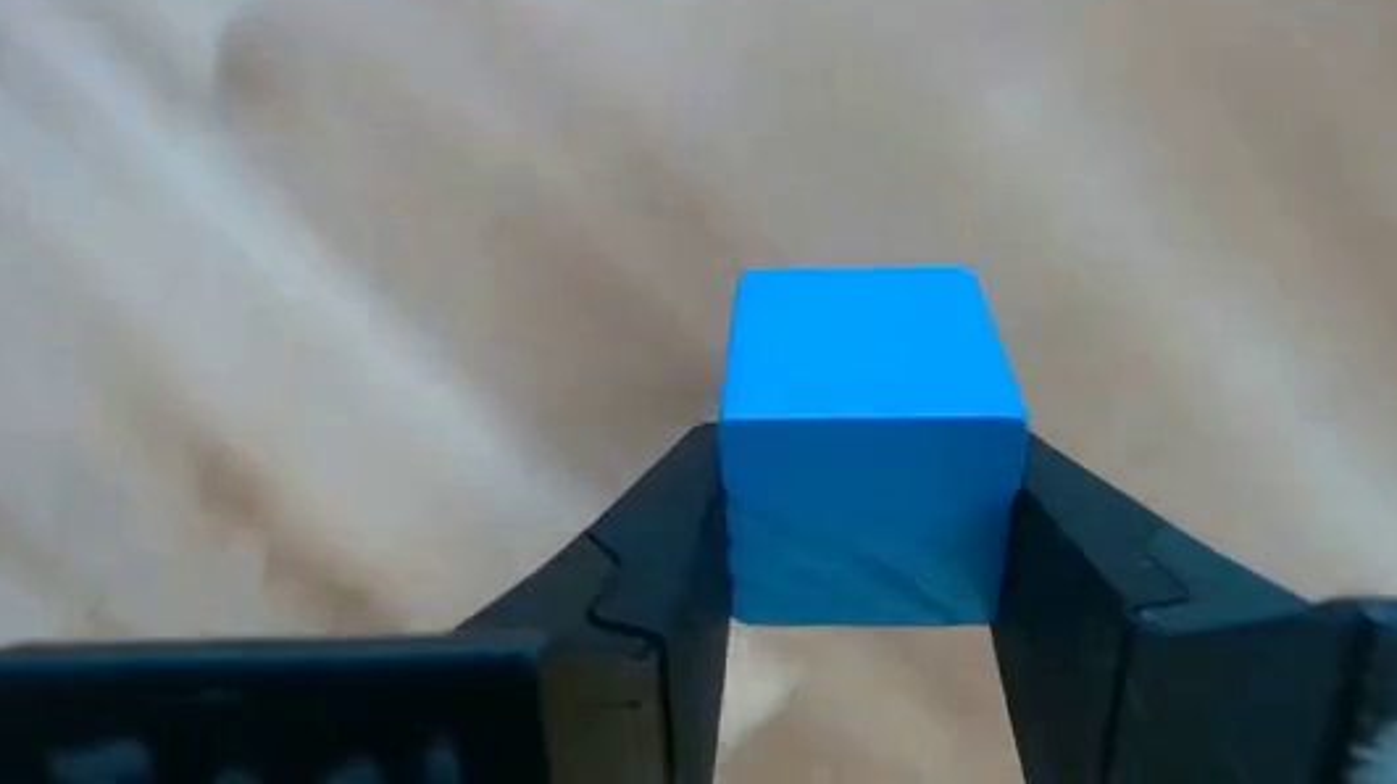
[request] Estimate the blue cube's real width, not how big it looks in the image. Tell me briefly.
[reply] 3.0 centimetres or so.
[request] What is the true length of the blue cube, not its size in pixels? Answer in a sentence.
[reply] It measures roughly 4.3 centimetres.
